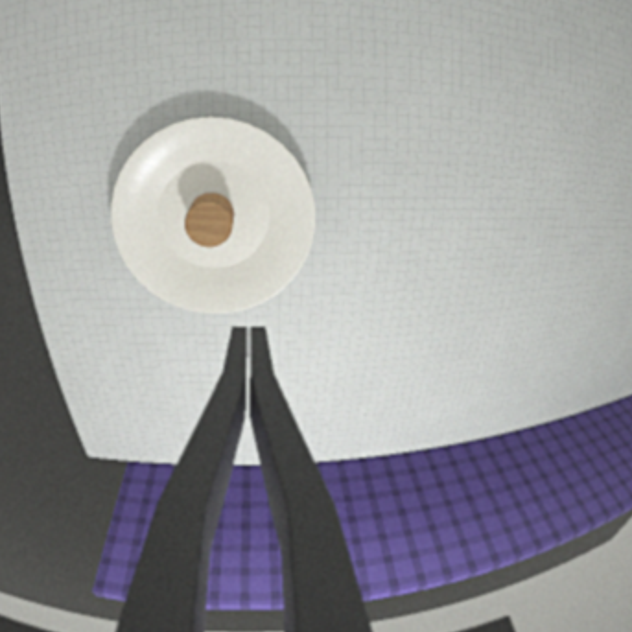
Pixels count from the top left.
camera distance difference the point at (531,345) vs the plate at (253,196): 0.150 m
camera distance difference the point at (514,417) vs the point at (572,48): 0.251 m
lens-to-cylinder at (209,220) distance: 0.309 m
